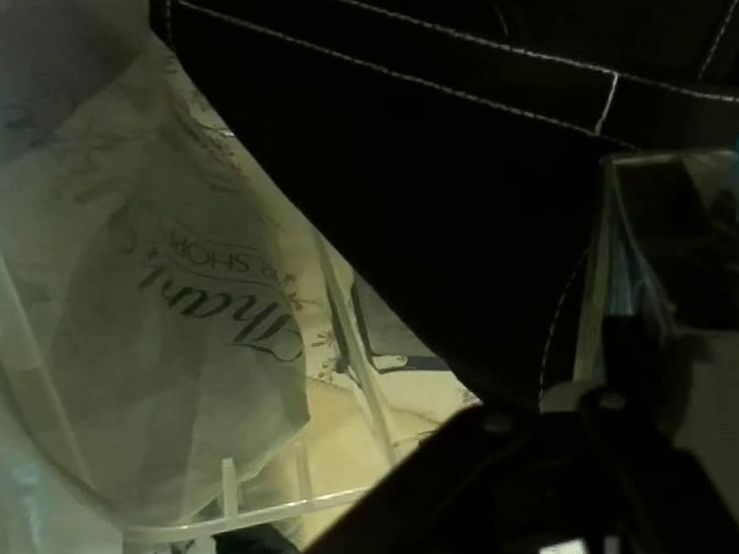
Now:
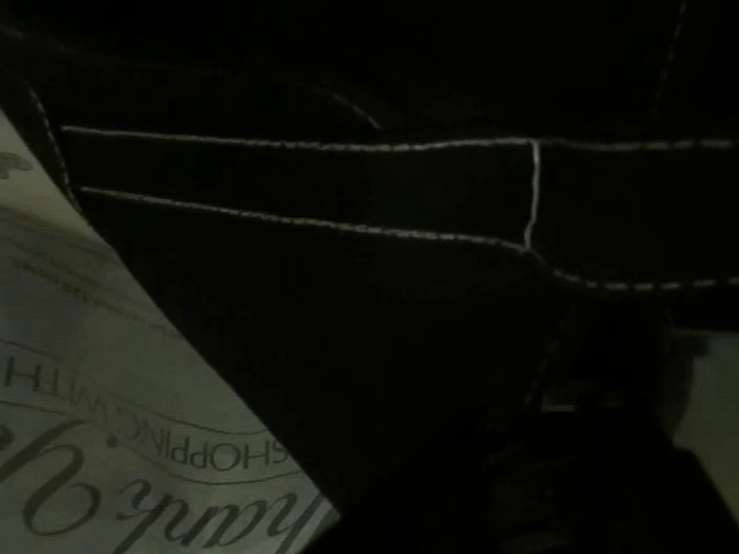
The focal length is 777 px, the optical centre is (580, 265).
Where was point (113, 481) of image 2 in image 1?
[140, 232]
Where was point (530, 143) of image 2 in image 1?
[613, 73]
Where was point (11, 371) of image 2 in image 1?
[87, 120]
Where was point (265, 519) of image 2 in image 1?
[231, 307]
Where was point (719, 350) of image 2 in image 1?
moved
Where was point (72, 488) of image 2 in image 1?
[124, 223]
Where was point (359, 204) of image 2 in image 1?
[471, 78]
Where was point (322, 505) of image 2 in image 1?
[276, 309]
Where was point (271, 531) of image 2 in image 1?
[236, 317]
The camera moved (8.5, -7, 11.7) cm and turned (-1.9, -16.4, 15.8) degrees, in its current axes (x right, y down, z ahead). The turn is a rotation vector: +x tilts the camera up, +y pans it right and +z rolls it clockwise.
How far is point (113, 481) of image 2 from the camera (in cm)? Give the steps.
Same point in image 1: (140, 232)
Lens distortion: small
Without the rotation = (140, 232) rotated by (1.9, 16.4, -15.8) degrees = (400, 291)
Parallax in x = 400 − 113 = 287 px
Pixels from centre = 400 − 580 = -180 px
Depth = (focal length × move right − pixels from centre × move ahead) ÷ parallax = (777 × 8.5 − (-180) × 11.7) ÷ 287 = (6604.5 − (-2106)) ÷ 287 = 8710.5 ÷ 287 = 30.4 cm
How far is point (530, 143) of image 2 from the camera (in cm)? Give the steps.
Same point in image 1: (613, 73)
Lens distortion: small
Without the rotation = (613, 73) rotated by (1.9, 16.4, -15.8) degrees = (781, 3)
Parallax in x = 781 − 530 = 251 px
Pixels from centre = 781 − 580 = 201 px
Depth = (focal length × move right − pixels from centre × move ahead) ÷ parallax = (777 × 8.5 − 201 × 11.7) ÷ 251 = (6604.5 − 2351.7) ÷ 251 = 4252.8 ÷ 251 = 16.9 cm
